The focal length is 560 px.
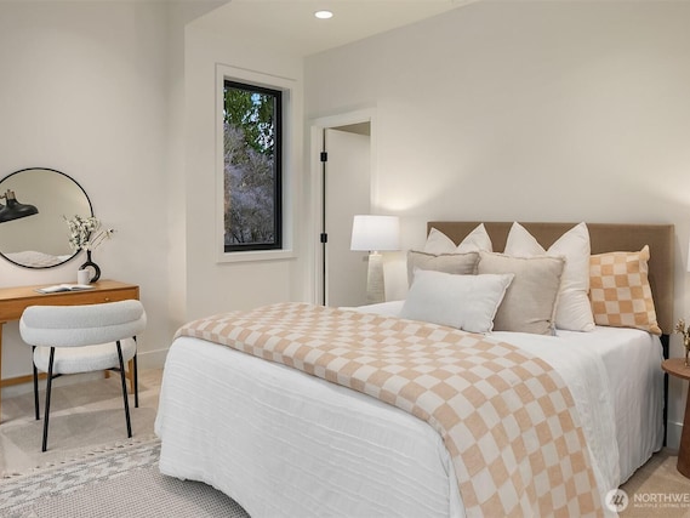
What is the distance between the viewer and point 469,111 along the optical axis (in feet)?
12.4

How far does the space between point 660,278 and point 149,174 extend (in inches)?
139

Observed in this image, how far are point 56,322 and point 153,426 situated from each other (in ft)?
2.78

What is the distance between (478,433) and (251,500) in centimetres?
95

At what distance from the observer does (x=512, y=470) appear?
1.59 m

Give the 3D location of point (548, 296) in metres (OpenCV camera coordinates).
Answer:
(0.97, 0.18, 2.69)

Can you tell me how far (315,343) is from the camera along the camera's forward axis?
6.71ft

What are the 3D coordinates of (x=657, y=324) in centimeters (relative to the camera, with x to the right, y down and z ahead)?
(161, 34, 292)

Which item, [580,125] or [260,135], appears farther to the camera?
[260,135]

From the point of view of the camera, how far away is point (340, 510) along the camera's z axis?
171 centimetres

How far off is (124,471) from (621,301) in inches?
101

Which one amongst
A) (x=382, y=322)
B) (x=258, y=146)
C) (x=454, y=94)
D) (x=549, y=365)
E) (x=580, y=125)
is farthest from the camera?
(x=258, y=146)

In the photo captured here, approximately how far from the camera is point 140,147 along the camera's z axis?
426 centimetres

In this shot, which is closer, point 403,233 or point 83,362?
point 83,362

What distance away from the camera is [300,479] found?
72.4 inches

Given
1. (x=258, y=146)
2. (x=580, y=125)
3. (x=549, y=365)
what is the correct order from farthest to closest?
(x=258, y=146), (x=580, y=125), (x=549, y=365)

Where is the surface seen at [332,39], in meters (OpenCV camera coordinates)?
(-0.10, -1.75, 4.46)

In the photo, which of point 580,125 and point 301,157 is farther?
point 301,157

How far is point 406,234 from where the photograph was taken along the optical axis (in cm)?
420

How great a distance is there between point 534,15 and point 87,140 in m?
3.12

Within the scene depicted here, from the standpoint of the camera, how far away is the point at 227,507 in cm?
227

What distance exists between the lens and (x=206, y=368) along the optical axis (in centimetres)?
233

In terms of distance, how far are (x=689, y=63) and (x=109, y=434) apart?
359cm
